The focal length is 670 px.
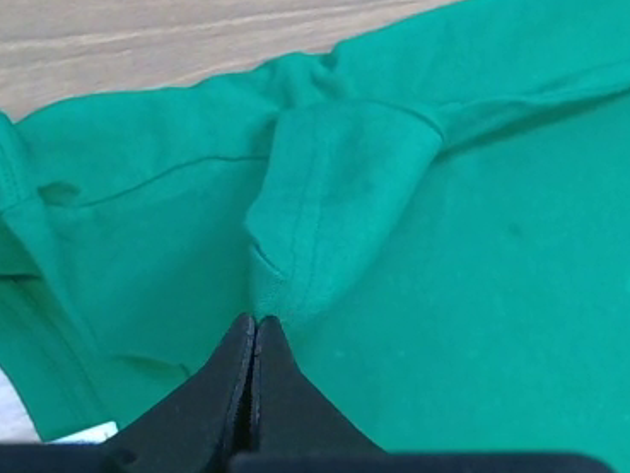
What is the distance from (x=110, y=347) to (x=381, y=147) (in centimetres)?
14.2

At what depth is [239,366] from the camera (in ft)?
0.360

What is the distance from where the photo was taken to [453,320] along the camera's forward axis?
1.026 feet

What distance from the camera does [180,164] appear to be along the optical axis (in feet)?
0.956

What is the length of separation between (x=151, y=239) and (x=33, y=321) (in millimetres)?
58

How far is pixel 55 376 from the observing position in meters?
0.262

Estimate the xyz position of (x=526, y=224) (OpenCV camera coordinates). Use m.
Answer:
(0.104, -0.006, 0.335)

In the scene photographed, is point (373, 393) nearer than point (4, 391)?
No

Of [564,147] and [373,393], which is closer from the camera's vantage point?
[373,393]

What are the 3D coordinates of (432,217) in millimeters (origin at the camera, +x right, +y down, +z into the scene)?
(56, -9, 321)

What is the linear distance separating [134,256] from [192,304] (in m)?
0.032

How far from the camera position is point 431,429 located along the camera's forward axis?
298 millimetres

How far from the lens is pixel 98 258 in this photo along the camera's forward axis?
10.82 inches

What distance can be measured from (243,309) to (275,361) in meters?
0.175

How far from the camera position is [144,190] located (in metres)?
0.285

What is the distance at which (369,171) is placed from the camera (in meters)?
0.288

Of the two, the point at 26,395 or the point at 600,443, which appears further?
the point at 600,443

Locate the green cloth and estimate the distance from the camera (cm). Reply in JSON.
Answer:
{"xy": [554, 255], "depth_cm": 33.6}
